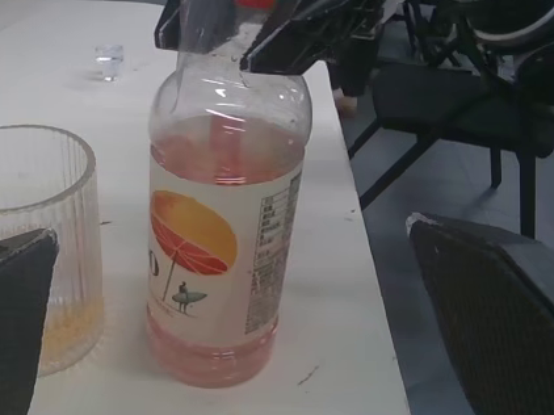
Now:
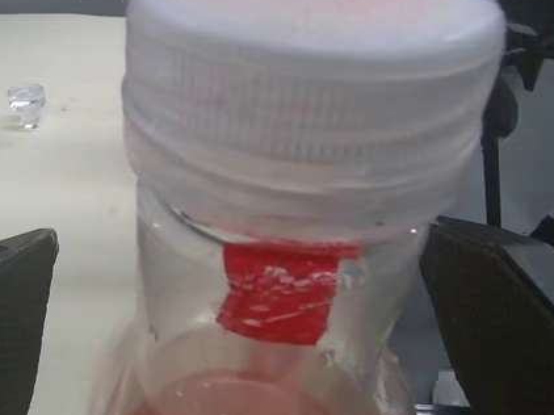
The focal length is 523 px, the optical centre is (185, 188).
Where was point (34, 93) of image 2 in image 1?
[115, 51]
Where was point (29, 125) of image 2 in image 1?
[108, 78]
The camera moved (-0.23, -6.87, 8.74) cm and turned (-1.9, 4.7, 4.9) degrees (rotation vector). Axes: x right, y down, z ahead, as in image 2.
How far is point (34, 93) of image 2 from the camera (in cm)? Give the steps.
Match in image 1: (115, 51)
Lens distortion: small
Corrected for the turn = (115, 51) rotated by (1.9, -4.7, -4.9) degrees = (57, 39)
Disparity in y = 39 − 93 = -54 px
Pixels from centre = 39 − 188 = -149 px
Depth = (focal length × move down − pixels from centre × move ahead) ÷ disparity = (523 × (-6.87) − (-149) × 8.74) ÷ (-54) = (-3593.01 − (-1302.26)) ÷ (-54) = -2290.75 ÷ (-54) = 42.4 cm
